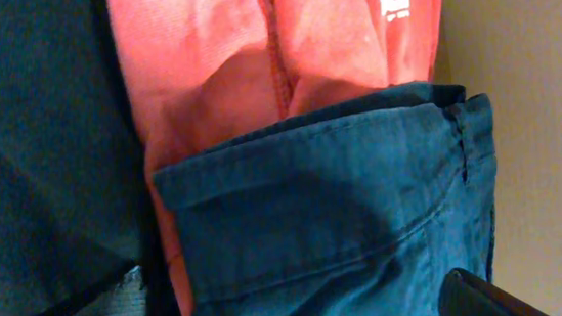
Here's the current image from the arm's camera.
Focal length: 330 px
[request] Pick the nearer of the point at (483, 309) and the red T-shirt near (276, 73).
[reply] point at (483, 309)
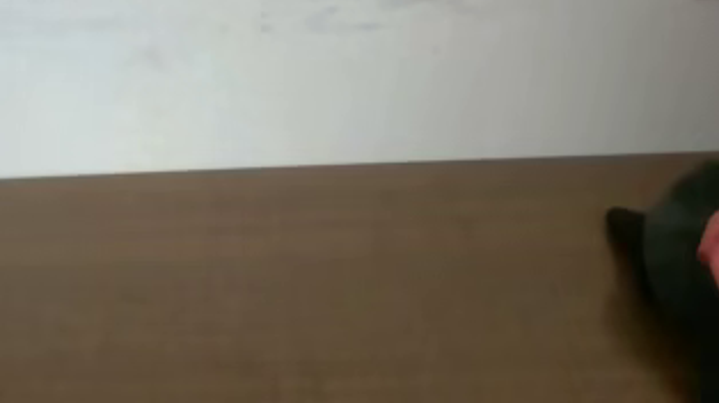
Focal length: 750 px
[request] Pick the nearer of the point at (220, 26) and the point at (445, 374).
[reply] point at (445, 374)
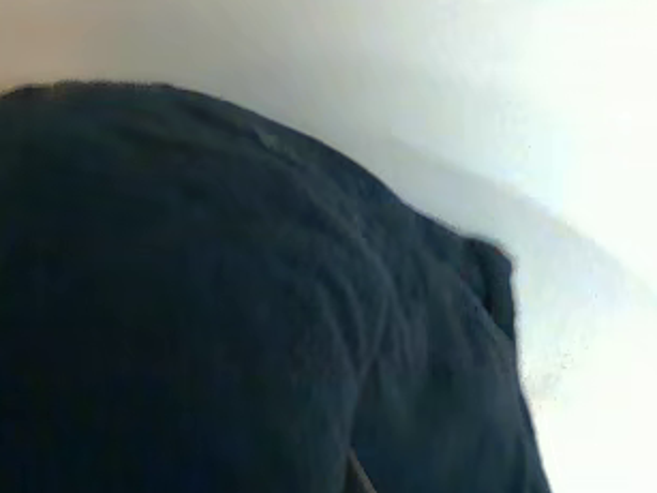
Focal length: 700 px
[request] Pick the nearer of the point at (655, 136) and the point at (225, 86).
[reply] point at (655, 136)
